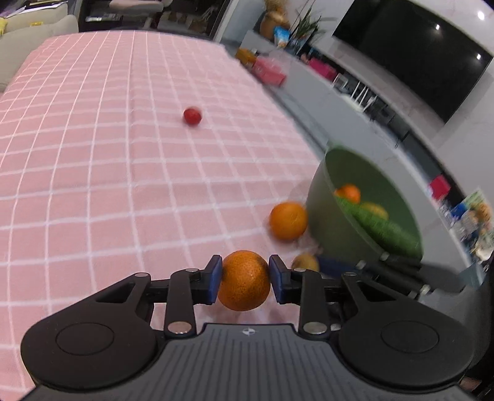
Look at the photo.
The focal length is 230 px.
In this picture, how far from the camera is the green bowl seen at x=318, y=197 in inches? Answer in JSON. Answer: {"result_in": 9.9}
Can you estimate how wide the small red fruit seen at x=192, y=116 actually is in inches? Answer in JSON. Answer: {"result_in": 1.2}
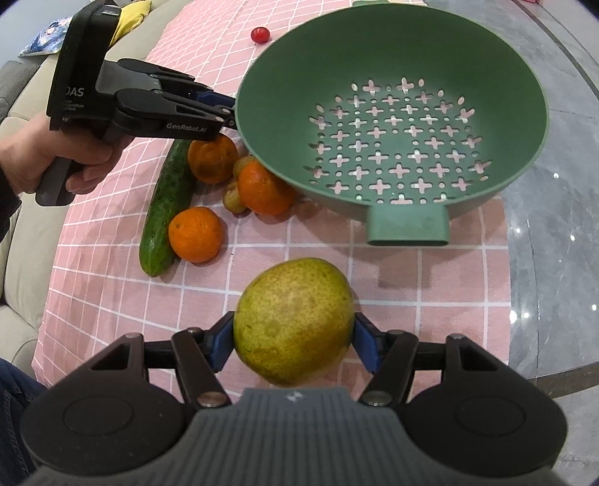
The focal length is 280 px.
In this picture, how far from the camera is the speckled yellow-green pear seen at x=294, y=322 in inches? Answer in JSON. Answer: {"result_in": 4.3}
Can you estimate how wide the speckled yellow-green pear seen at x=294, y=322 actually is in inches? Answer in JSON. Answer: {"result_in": 2.2}
